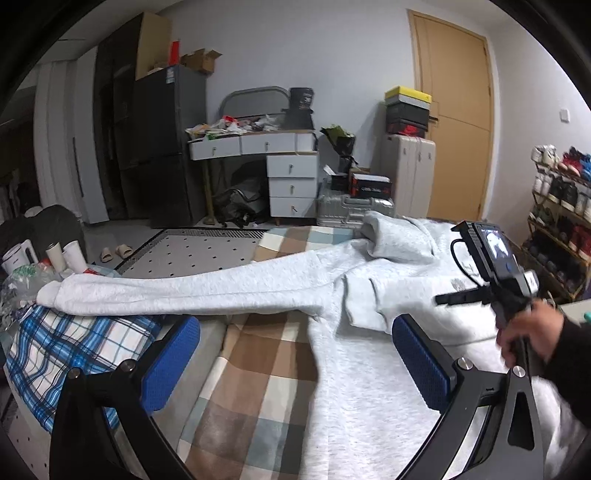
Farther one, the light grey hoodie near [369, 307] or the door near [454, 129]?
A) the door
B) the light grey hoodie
A
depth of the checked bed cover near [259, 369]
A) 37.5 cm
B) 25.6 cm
B
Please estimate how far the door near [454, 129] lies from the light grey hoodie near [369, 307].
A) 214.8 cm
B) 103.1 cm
A
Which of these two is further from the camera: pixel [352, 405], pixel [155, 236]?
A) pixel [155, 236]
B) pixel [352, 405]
A
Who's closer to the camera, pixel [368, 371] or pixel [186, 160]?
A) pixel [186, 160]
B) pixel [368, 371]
B
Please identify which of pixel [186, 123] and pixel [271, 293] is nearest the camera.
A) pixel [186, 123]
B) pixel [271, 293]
B
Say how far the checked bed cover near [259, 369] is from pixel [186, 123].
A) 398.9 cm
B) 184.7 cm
B
